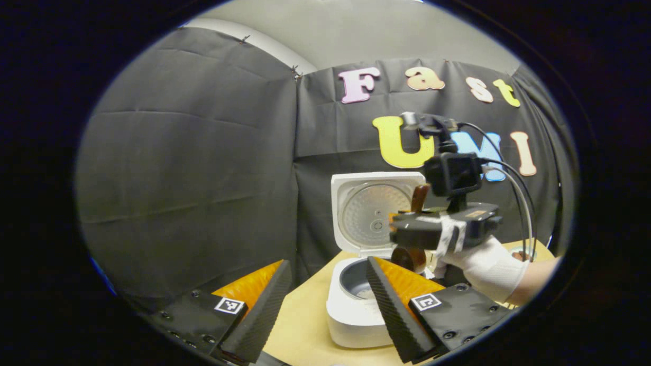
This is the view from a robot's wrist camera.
Input: how far apart the spot at (x=360, y=101) and the spot at (x=228, y=116)
In cm, please. Digits only.
Output: 80.6
Input: Quick check: how far is the spot at (x=323, y=132) from the spot at (x=348, y=253)? In cm, please. Digits only.
Output: 83.7
Input: Let me know the depth of the spot at (x=323, y=132). In cm, please. Digits only.
Output: 106.0
Input: does the camera sit more than 200cm from the spot at (x=268, y=263)
(Y/N)
Output: N.
Input: Which lies at a shorter distance from the camera: the spot at (x=360, y=101) or the spot at (x=244, y=143)?
Output: spot at (x=244, y=143)
Input: Given the spot at (x=228, y=116) and the spot at (x=326, y=236), return the one farther from the camera.
Output: spot at (x=326, y=236)
Input: Give me the range from the camera to the spot at (x=348, y=253). In cm, please. Digits only.
Output: 77.8
